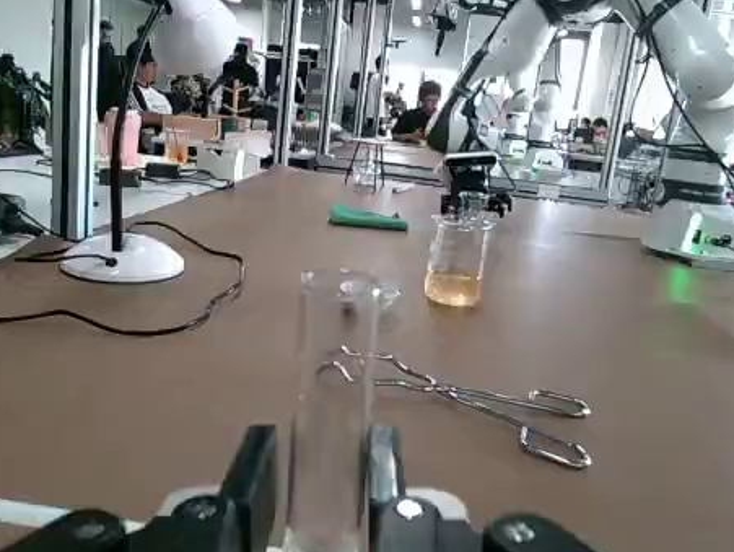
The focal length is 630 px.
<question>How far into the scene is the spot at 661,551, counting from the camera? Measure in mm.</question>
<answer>Roughly 350 millimeters.</answer>
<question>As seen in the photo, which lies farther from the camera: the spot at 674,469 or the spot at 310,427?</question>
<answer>The spot at 674,469.</answer>
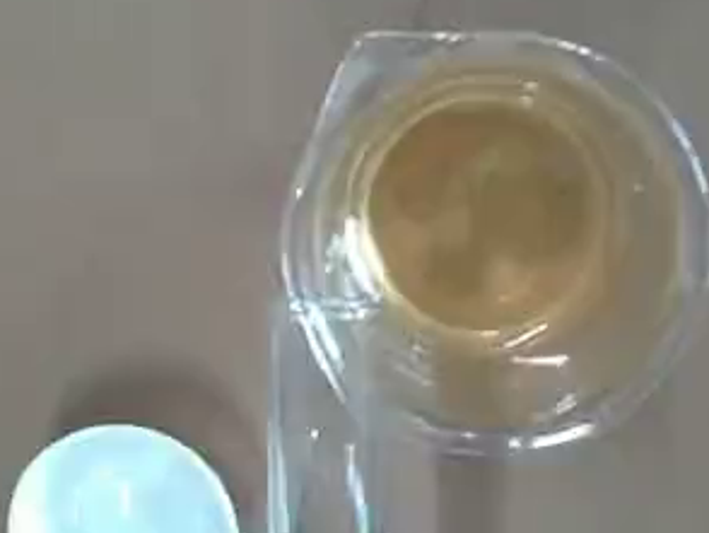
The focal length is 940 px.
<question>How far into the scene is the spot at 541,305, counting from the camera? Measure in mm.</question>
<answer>Roughly 254 millimeters.</answer>
